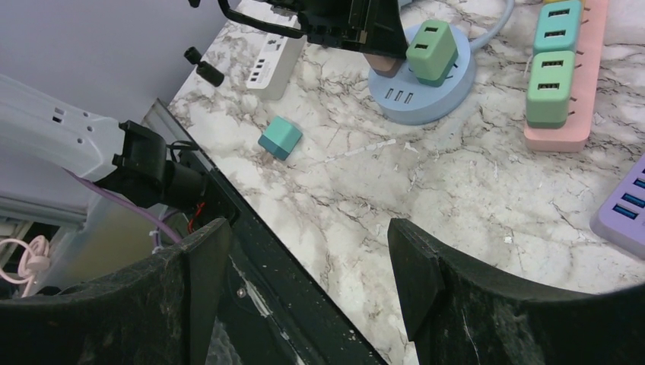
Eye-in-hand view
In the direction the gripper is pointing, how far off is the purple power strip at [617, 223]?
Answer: 3.6 centimeters
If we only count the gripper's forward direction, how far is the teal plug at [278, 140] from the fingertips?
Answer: 23.0 centimeters
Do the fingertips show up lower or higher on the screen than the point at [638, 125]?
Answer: lower
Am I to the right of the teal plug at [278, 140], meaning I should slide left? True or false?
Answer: true
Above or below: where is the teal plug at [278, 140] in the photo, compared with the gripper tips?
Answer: above
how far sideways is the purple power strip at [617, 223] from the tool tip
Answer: 20.3 centimeters right
